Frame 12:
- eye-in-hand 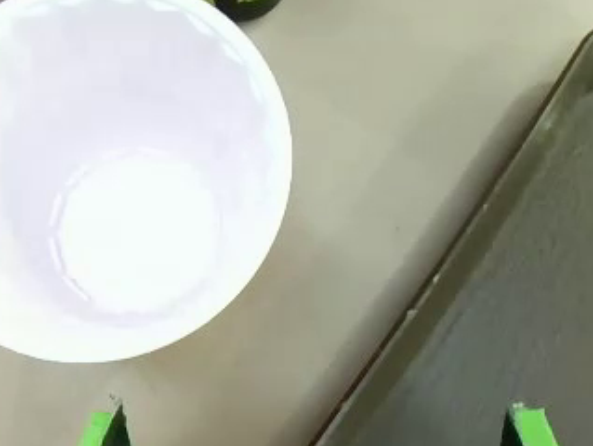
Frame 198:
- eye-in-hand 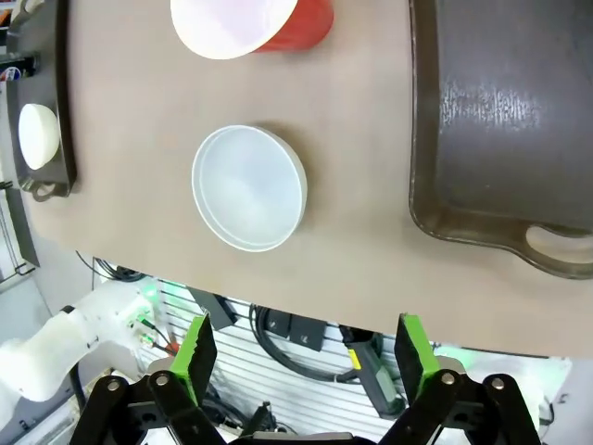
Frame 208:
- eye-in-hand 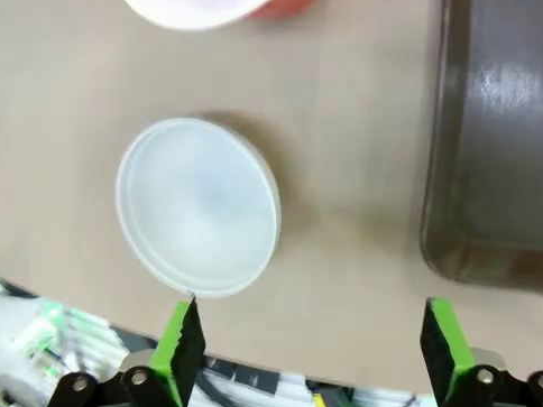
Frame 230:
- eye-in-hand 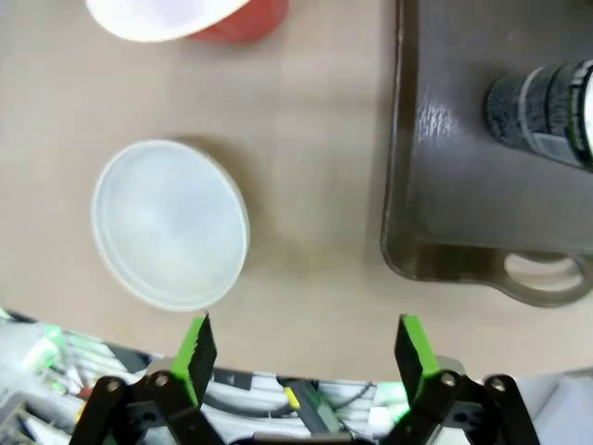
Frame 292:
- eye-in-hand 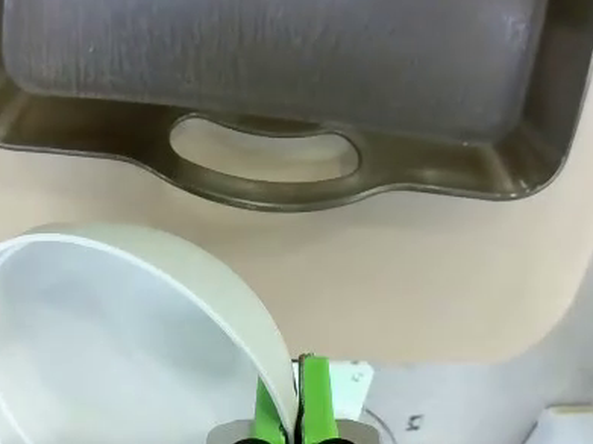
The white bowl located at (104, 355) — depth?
16.2 centimetres
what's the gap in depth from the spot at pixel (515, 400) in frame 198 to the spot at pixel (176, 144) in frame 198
28.0 centimetres
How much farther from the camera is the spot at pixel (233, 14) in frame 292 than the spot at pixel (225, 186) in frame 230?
3.4 centimetres
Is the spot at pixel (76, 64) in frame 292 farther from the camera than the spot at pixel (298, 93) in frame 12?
nope
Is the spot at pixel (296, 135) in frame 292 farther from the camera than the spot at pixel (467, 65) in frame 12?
nope
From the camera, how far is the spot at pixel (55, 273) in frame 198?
270.6 centimetres
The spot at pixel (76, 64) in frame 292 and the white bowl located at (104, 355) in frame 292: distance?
13.2 centimetres
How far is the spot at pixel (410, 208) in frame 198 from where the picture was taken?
24.8 centimetres
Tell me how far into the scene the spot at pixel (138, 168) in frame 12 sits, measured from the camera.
25.7 centimetres
